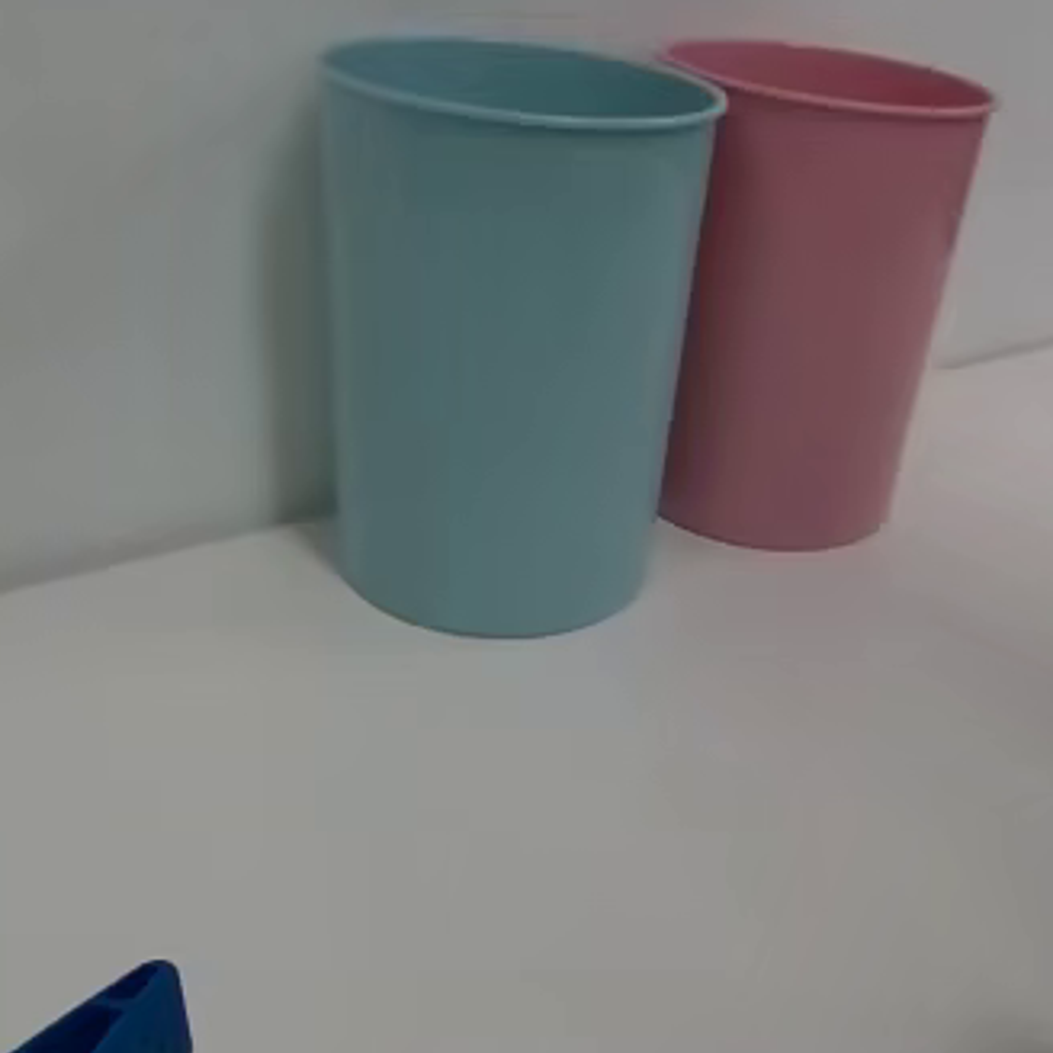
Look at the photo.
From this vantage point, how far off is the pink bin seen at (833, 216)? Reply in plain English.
56.6cm, roughly.

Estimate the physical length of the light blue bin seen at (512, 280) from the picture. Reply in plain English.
My estimate is 26.8cm.

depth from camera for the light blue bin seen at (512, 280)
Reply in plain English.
I'd say 47.4cm.

